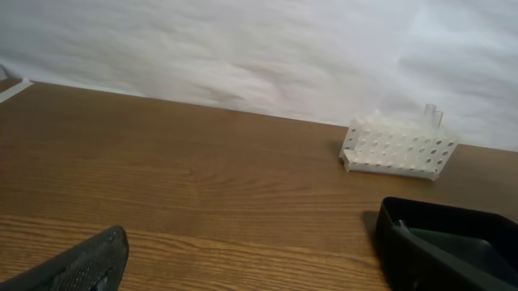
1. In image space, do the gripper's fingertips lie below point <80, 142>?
Yes.
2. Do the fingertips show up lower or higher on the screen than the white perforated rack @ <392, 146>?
In the picture, the fingertips appear lower than the white perforated rack @ <392, 146>.
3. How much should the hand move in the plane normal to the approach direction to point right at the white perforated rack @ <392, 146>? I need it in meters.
Aligning the claw with the white perforated rack @ <392, 146> in the gripper's own frame takes 0.223 meters to the right and 0.132 meters down.
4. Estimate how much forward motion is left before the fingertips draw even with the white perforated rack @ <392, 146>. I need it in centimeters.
Measured along the approach axis, the fingertips are short of the white perforated rack @ <392, 146> by 35.5 centimeters.
